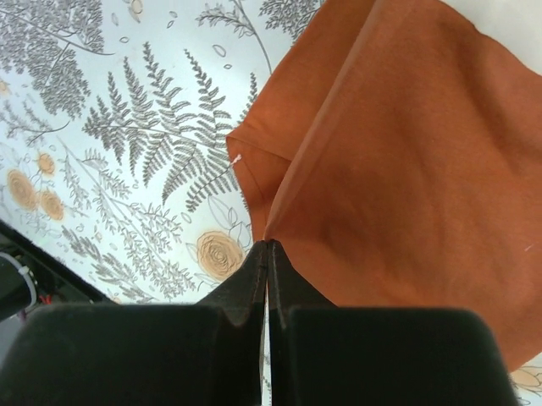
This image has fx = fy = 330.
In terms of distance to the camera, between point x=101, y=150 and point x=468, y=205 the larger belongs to point x=101, y=150.
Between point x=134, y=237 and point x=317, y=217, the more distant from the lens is point x=134, y=237.
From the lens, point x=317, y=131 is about 6.6 inches away.
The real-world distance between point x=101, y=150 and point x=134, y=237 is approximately 2.7 inches.
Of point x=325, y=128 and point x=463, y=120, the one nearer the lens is point x=463, y=120.
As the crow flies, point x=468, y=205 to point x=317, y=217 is 2.9 inches.
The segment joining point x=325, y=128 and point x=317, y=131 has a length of 0.2 inches.
